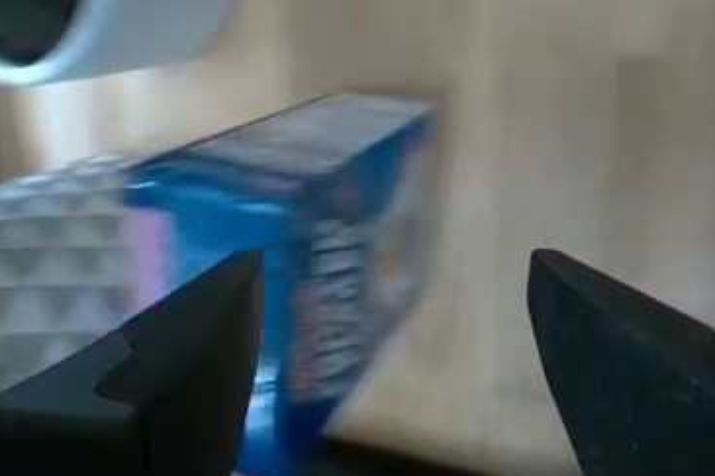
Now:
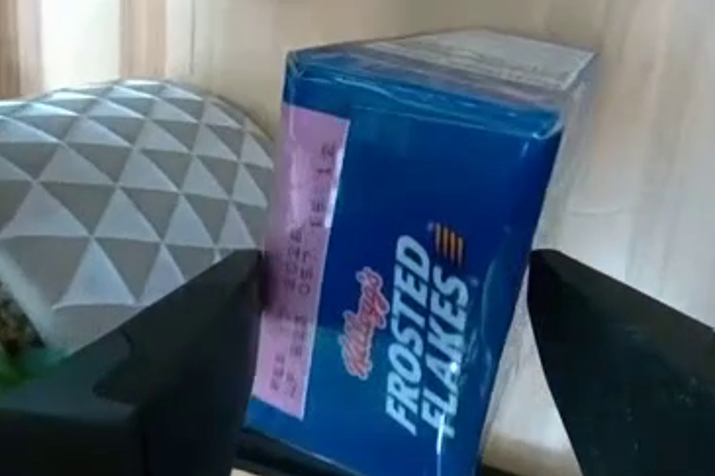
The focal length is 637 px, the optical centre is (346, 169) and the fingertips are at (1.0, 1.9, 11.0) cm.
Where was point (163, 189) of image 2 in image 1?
[93, 245]
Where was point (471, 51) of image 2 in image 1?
[297, 131]
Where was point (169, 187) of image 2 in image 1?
[98, 243]
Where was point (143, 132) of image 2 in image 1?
[85, 202]
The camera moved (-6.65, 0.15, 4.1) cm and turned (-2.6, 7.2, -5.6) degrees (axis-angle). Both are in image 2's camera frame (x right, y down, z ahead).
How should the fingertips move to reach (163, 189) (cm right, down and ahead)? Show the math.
In image 1: (93, 245)
Lens distortion: small
Corrected for the turn = (93, 245) rotated by (2.6, -7.2, 5.6) degrees = (-9, 189)
Shift in x = -9 - 163 = -172 px
Pixels from centre = -9 - 346 = -355 px
Depth = (focal length · move right - pixels from centre · move ahead) / shift = (637 · (-6.65) - (-355) · 4.1) / (-172) = (-4236.05 - (-1455.5)) / (-172) = -2780.55 / (-172) = 16.2 cm
Right of the camera = (x - centre x) · depth / focal length = (163 - 346) · 16.2 / 637 = -4.7 cm
Down from the camera = (y - centre y) · depth / focal length = (189 - 169) · 16.2 / 637 = 0.5 cm
Offset = (right, down, depth) - fingertips = (-4.7, 0.5, 16.2) - (1.0, 1.9, 11.0) = (-5.7, -1.4, 5.2) cm
Between the fingers? no
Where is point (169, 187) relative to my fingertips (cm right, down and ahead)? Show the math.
In image 1: (98, 243)
Lens distortion: small
Corrected for the turn = (98, 243) rotated by (2.6, -7.2, 5.6) degrees = (-3, 187)
Shift in x = -3 - 169 = -172 px
Pixels from centre = -3 - 346 = -349 px
Depth = (focal length · move right - pixels from centre · move ahead) / shift = (637 · (-6.65) - (-349) · 4.1) / (-172) = (-4236.05 - (-1430.9)) / (-172) = -2805.15 / (-172) = 16.3 cm
Right of the camera = (x - centre x) · depth / focal length = (169 - 346) · 16.3 / 637 = -4.5 cm
Down from the camera = (y - centre y) · depth / focal length = (187 - 169) · 16.3 / 637 = 0.5 cm
Offset = (right, down, depth) - fingertips = (-4.5, 0.5, 16.3) - (1.0, 1.9, 11.0) = (-5.5, -1.4, 5.3) cm
Between the fingers? no
